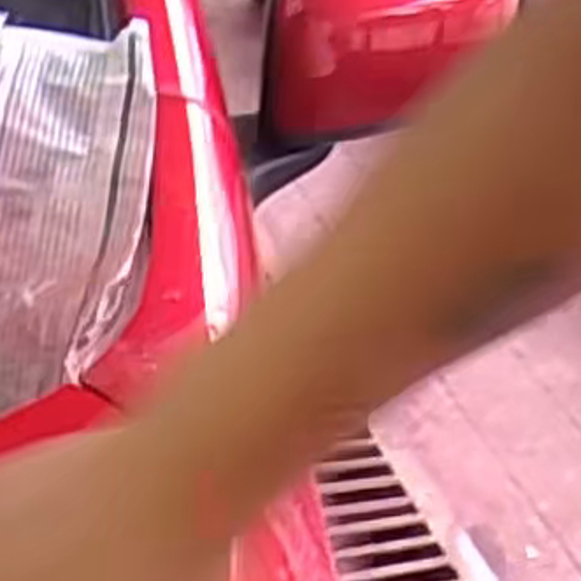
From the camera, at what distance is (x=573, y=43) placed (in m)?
0.401

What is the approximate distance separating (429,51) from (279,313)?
51.6 centimetres

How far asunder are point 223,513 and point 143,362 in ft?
0.437

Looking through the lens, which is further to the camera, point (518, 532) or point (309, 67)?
point (518, 532)

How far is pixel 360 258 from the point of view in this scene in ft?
1.266

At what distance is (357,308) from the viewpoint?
383mm

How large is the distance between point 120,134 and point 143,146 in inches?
0.50

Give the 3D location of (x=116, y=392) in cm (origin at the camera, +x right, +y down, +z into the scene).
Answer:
(-7.0, 4.0, 49.7)

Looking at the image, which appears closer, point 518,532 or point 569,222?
point 569,222

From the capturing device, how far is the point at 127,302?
21.27 inches

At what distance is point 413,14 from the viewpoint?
82.3 centimetres

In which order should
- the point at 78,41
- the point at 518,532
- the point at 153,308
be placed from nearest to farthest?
the point at 153,308 < the point at 78,41 < the point at 518,532

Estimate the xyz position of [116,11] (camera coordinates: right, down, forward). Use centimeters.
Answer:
(-9.9, -15.8, 67.2)

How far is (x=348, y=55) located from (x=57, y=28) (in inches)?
10.59

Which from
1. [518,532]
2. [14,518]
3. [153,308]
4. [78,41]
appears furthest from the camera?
[518,532]

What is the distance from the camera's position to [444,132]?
39.2cm

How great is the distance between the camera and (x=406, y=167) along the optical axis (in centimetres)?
39.4

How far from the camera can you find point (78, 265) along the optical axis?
0.553 m

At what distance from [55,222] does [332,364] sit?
0.744 ft

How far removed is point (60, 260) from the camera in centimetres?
55.4

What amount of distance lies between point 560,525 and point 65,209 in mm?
1610

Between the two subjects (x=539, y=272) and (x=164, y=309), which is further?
(x=164, y=309)

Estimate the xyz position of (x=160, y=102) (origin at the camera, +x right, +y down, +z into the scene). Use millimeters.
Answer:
(-67, -98, 619)
